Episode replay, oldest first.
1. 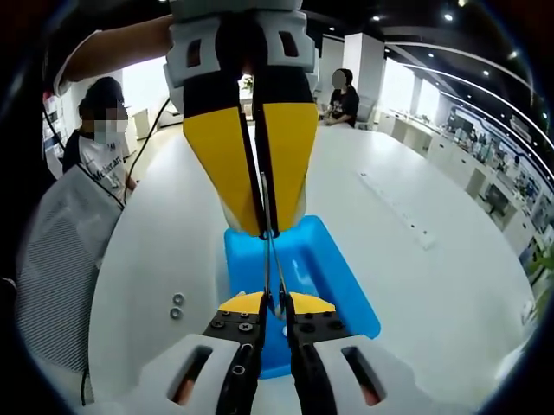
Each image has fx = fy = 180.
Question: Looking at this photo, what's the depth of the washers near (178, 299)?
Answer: 183 mm

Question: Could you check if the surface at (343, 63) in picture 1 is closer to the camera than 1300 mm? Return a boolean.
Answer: False

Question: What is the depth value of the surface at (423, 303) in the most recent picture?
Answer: 180 mm

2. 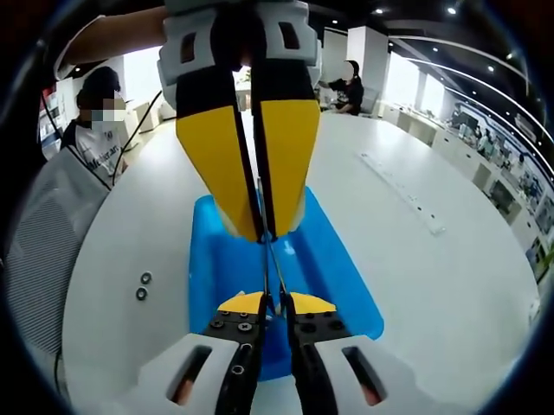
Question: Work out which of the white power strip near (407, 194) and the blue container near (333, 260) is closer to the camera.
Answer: The blue container

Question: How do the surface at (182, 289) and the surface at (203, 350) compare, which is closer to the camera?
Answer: The surface at (203, 350)

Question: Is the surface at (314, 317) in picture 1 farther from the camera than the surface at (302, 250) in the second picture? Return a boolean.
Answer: False

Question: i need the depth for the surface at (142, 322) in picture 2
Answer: 116 mm

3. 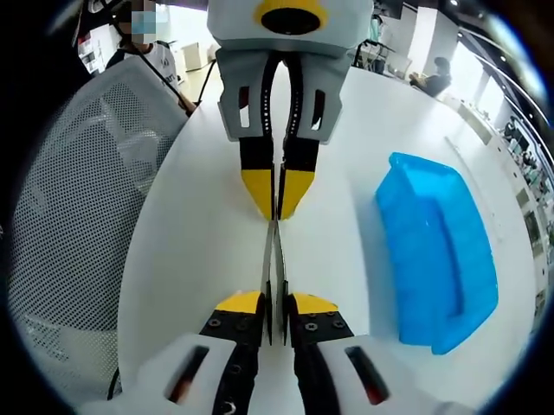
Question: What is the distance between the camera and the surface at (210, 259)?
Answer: 135 mm

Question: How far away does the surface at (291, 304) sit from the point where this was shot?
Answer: 94 mm

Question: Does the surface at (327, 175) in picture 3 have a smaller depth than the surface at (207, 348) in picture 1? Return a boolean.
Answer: False

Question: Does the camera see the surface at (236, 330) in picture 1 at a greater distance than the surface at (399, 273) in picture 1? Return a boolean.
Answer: False

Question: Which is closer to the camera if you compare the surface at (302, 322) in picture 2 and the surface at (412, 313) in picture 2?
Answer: The surface at (302, 322) in picture 2

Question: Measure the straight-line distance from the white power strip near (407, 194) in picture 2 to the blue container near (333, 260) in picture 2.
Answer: 261 mm

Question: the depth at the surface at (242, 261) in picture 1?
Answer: 233 mm

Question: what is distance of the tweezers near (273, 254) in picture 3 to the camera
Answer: 140 mm

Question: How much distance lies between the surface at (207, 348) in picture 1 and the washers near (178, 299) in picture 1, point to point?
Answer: 177 mm

